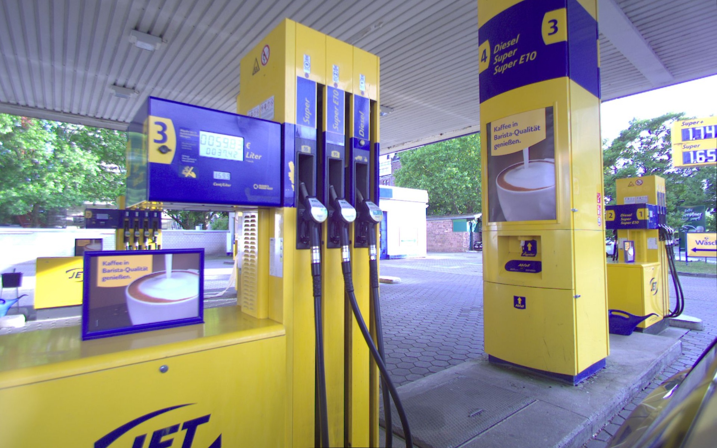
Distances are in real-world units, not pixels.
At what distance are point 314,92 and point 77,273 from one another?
6988 mm

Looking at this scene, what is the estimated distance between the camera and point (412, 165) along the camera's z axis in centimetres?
3927

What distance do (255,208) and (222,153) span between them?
7551 millimetres

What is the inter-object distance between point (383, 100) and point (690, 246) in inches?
935

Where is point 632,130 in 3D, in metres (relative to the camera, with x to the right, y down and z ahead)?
(16.86, -5.18, 22.47)

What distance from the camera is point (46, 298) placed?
637 cm

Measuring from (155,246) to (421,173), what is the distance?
34.4 meters

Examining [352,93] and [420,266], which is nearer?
[352,93]

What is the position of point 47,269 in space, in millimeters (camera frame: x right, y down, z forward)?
(-5286, 826, 6391)

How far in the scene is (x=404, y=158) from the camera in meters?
41.6

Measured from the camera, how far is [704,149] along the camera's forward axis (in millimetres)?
16183

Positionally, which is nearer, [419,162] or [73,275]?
[73,275]

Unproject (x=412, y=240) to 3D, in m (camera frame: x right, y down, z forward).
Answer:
(3.96, 1.34, 24.75)

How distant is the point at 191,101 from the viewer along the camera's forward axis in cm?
139

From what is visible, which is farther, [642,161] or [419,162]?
[419,162]

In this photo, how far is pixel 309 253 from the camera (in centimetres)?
2042

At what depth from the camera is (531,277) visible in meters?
14.0

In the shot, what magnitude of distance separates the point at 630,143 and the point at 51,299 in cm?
2988

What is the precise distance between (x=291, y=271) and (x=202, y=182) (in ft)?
46.5

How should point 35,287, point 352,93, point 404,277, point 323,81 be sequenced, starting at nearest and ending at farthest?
1. point 323,81
2. point 352,93
3. point 35,287
4. point 404,277

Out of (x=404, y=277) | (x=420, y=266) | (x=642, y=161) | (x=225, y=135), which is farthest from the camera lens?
(x=642, y=161)

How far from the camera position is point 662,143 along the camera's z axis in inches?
1014

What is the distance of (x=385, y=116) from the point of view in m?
1.77
